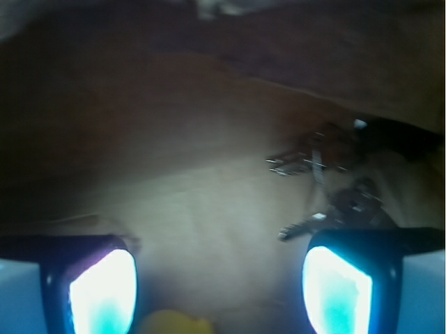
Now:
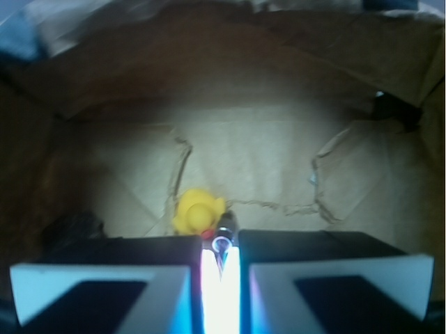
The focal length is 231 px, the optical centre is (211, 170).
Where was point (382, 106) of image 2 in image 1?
[366, 137]
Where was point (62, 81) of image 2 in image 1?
out of view
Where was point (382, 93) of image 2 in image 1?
[365, 124]
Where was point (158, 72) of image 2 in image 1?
[68, 137]
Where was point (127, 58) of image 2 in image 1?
[8, 121]
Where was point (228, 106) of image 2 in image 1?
[182, 170]
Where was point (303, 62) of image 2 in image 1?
[272, 99]
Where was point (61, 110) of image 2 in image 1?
out of view
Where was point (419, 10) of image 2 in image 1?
out of view
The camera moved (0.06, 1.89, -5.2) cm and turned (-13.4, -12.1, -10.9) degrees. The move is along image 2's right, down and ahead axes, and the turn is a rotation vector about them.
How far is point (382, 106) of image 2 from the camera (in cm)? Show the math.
Match in image 1: (366, 137)
Lens distortion: too large to triangulate
Estimated depth: about 15.4 cm
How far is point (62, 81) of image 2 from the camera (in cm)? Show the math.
Match in image 1: out of view, so can't triangulate
Estimated depth: about 12.8 cm
